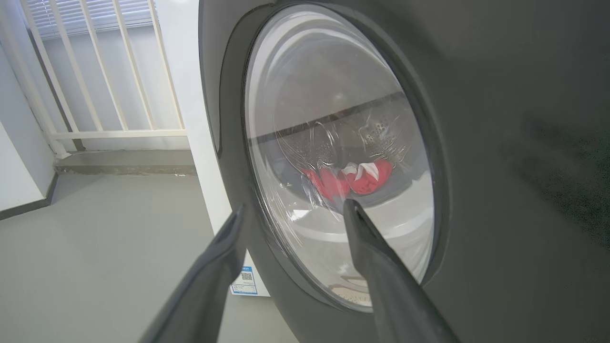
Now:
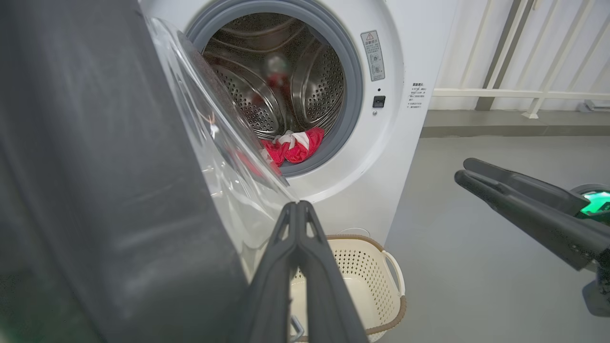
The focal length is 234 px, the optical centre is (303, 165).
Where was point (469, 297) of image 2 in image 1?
out of view
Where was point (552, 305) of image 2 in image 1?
out of view
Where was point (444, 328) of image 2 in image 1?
out of view
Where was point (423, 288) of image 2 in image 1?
out of view
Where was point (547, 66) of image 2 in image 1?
out of view
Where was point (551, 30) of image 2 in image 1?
out of view
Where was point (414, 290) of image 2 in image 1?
out of view
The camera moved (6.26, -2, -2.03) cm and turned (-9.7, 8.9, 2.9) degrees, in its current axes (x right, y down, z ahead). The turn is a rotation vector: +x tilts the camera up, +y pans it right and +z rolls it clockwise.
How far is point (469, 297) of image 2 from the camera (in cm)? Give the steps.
In image 1: out of view, so can't triangulate
Depth by eye ≈ 56.6 cm
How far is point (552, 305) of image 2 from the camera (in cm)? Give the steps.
In image 1: out of view, so can't triangulate
Depth by eye ≈ 53.7 cm
